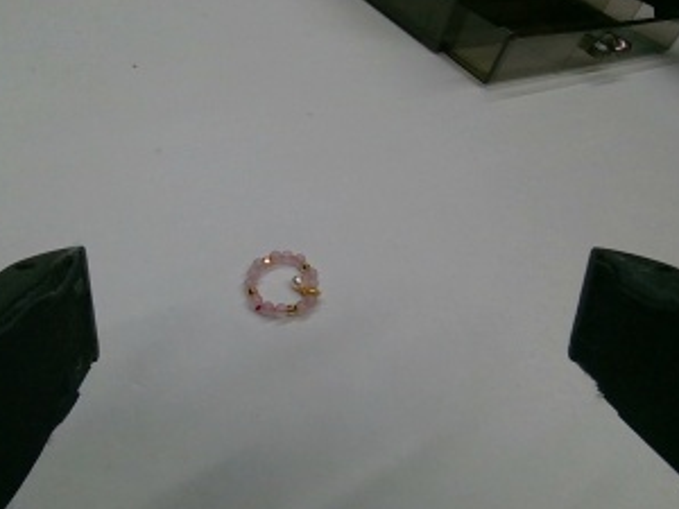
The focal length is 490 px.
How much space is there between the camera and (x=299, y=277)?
0.17 meters

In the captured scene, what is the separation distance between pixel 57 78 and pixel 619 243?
0.885 feet

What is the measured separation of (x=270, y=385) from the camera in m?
0.14

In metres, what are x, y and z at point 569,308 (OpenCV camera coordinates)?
(0.088, 0.021, 0.197)

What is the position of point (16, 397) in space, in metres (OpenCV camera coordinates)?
(-0.043, 0.019, 0.062)

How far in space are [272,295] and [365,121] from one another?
0.415 feet

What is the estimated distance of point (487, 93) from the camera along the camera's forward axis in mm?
309

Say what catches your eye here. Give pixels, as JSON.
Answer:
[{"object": "small pink beaded ring", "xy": [284, 286]}]

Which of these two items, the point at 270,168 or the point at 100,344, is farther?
the point at 270,168

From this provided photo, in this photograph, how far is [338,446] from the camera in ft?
0.45

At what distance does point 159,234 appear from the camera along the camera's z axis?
6.71 inches

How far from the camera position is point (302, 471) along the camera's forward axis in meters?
0.13

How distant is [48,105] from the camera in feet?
0.66

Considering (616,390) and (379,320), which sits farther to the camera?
(379,320)

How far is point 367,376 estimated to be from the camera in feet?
0.50

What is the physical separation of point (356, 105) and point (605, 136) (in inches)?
6.18

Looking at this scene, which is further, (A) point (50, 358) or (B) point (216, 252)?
(B) point (216, 252)

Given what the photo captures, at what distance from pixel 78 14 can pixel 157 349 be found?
0.718 ft
